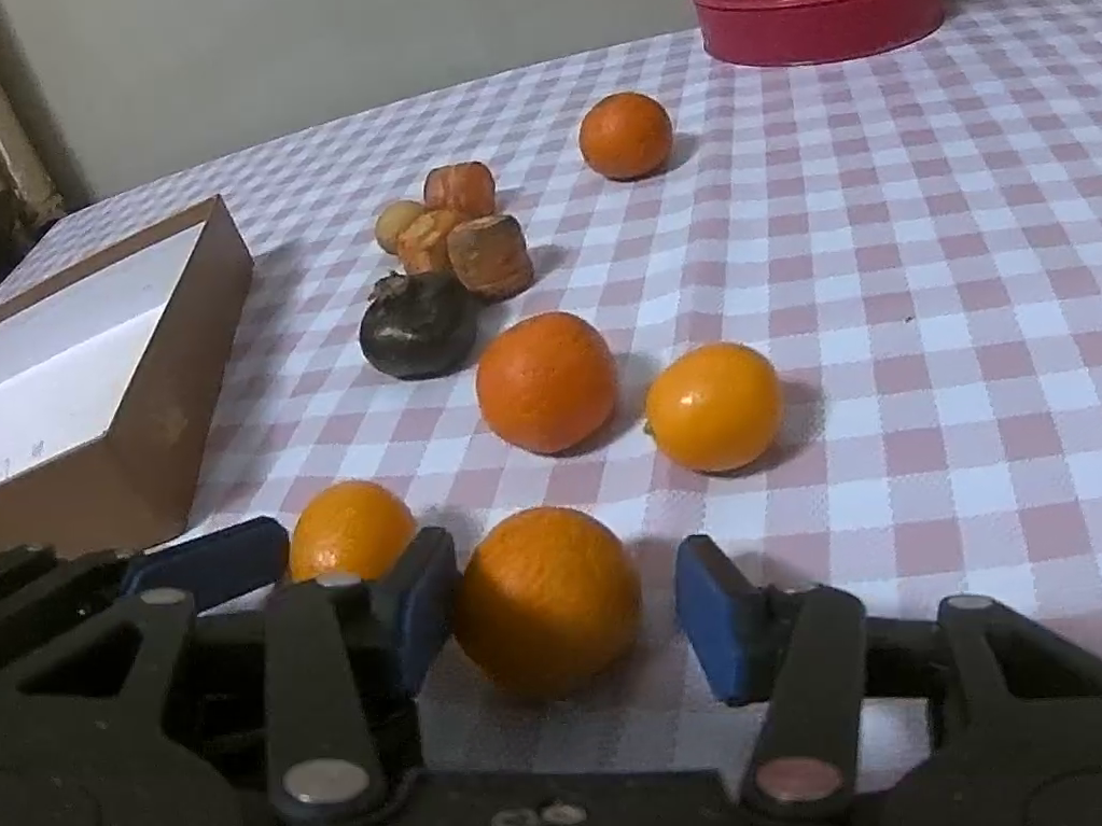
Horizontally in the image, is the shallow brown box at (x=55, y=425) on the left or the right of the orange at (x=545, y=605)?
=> Left.
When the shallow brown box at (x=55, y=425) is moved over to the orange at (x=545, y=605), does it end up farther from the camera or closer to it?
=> Closer.
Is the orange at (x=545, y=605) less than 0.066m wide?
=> Yes.
